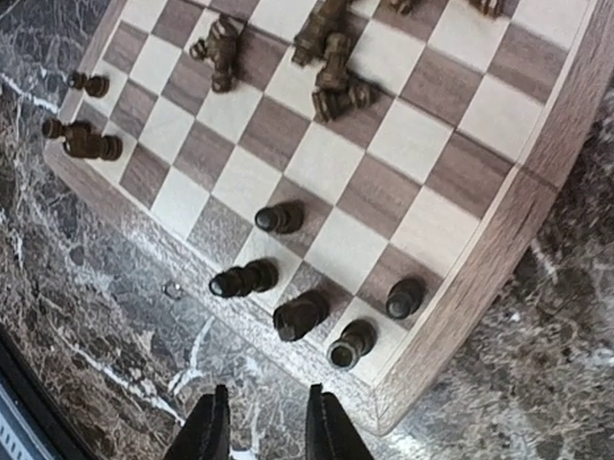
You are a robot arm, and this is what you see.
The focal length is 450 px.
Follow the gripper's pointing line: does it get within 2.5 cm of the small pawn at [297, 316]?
no
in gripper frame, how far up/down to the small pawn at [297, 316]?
down by 4.0 cm
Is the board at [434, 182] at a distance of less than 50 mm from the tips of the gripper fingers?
no
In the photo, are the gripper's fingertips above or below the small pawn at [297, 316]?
below
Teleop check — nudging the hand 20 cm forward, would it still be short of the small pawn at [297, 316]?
no
